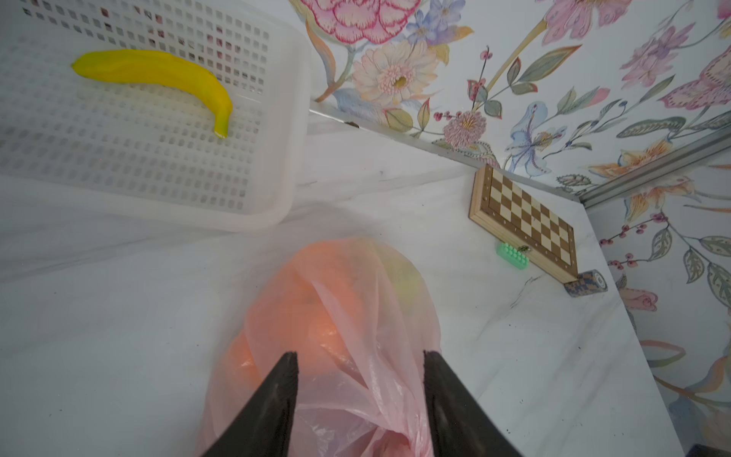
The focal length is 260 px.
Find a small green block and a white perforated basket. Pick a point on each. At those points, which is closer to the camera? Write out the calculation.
Small green block: at (512, 256), depth: about 45.7 cm
White perforated basket: at (138, 166), depth: about 27.6 cm
Compare the depths: 27.6 < 45.7
Answer: white perforated basket
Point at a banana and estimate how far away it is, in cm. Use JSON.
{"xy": [158, 75], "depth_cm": 30.3}
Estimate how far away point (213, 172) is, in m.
0.31
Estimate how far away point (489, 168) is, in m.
0.51
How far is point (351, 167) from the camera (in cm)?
40.3
